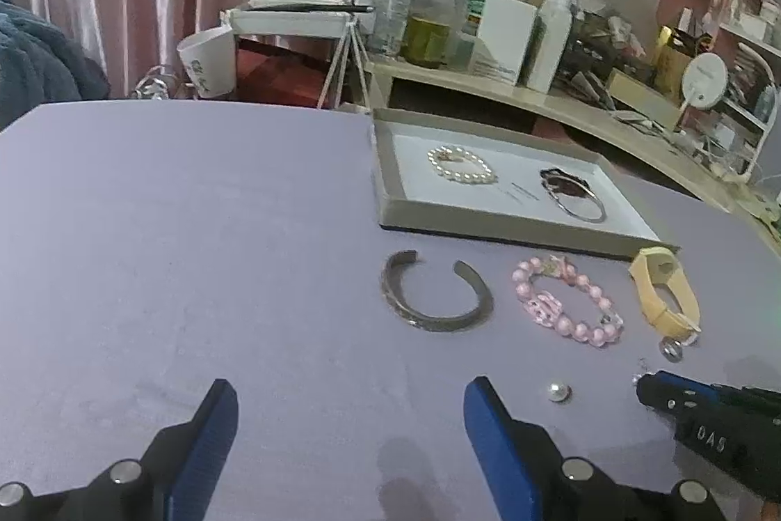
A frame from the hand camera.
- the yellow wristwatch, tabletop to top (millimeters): 37
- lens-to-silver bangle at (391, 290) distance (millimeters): 257
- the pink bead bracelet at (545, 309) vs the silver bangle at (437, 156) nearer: pink bead bracelet
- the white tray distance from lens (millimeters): 356
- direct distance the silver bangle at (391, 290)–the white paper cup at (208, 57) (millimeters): 563
